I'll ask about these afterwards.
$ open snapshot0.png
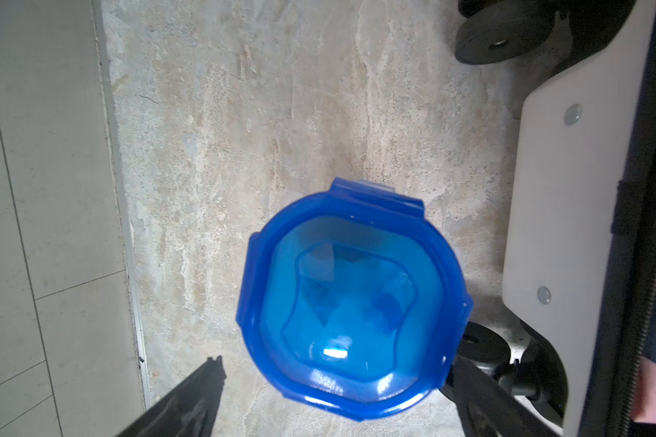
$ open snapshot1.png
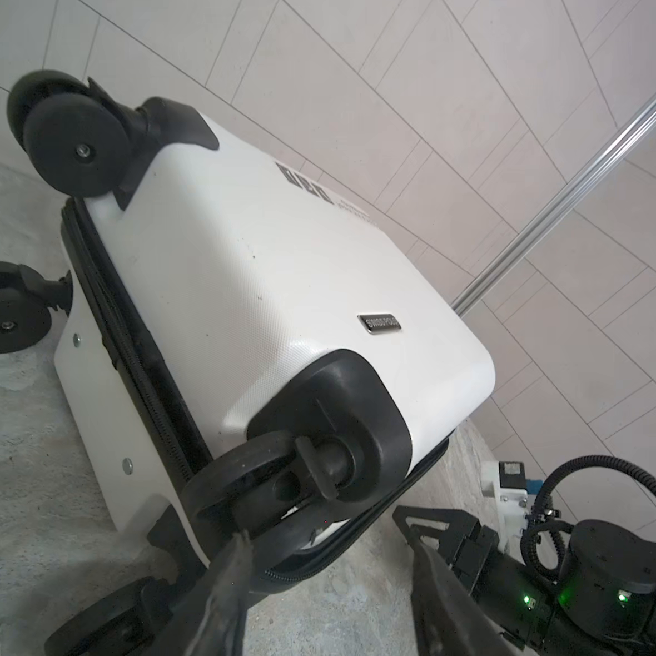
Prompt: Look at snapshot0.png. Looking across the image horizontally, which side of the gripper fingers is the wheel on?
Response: right

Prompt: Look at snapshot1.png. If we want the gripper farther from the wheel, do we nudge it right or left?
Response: right

